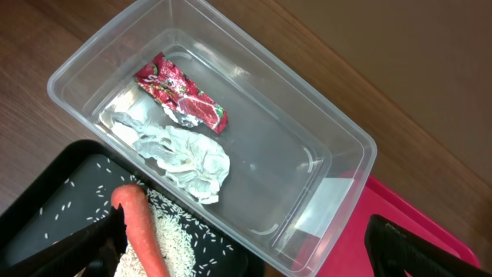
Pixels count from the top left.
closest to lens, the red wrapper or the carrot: carrot
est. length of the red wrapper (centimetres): 13.7
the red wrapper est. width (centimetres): 4.9
